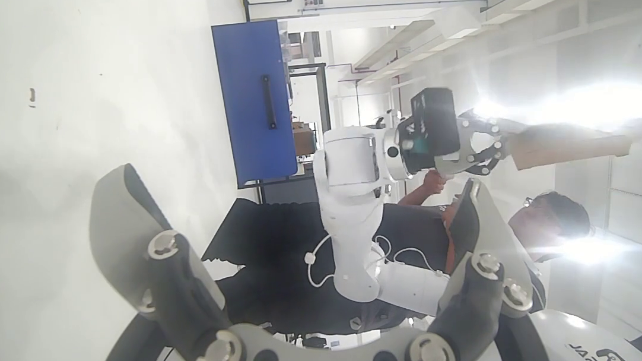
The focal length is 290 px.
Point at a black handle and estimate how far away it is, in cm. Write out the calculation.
Pixel: (264, 77)
Edges: (264, 74), (273, 128)
Size in pixels = √((273 − 264)² + (128 − 74)²) = 55 px
Real size ≈ 13.5 cm
Distance = focal length × real size ÷ size in pixels = 290 × 13.5 ÷ 55 = 71.2 cm
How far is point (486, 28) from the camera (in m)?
5.890
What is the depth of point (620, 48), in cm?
383.3
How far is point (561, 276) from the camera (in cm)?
437.4
